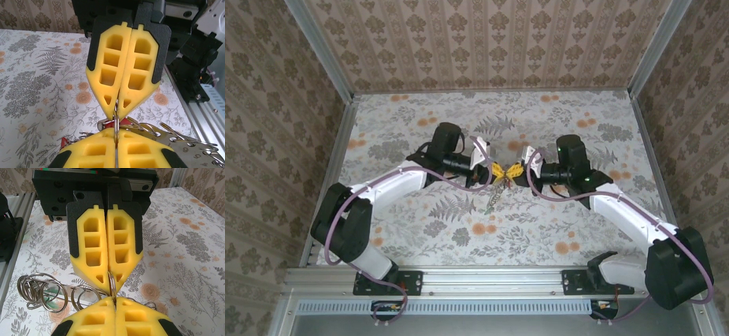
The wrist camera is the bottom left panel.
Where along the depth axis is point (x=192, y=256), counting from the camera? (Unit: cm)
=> Approximately 37.8 centimeters.
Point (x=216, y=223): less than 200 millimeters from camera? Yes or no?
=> No.
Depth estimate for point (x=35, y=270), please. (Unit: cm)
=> Approximately 34.0 centimeters.
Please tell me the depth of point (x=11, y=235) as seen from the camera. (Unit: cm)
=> Approximately 40.5 centimeters.
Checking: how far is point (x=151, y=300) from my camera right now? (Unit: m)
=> Approximately 0.293 meters.
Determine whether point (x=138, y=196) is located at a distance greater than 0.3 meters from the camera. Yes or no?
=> No.
